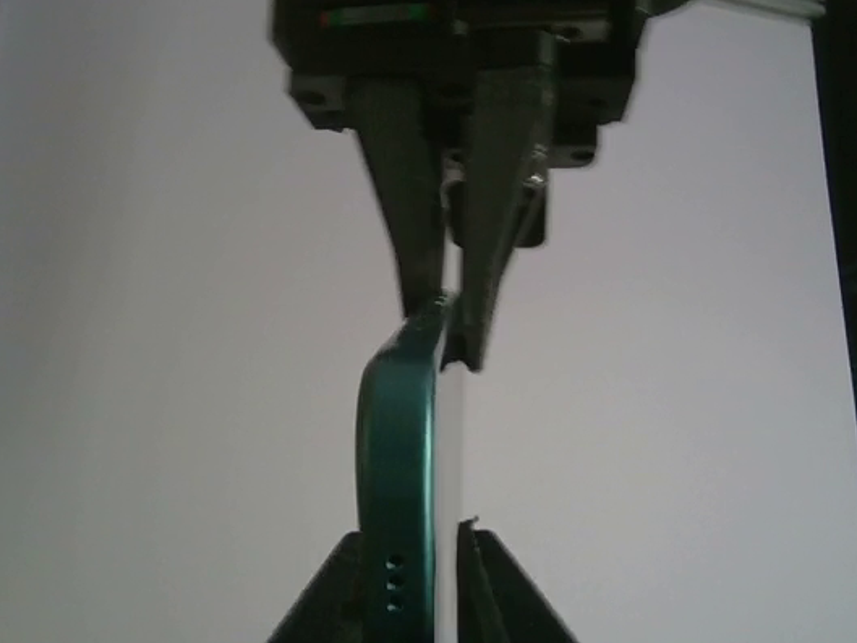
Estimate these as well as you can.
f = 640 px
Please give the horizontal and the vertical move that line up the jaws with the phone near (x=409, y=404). I'd say 0.1 inches left and 1.3 inches up.
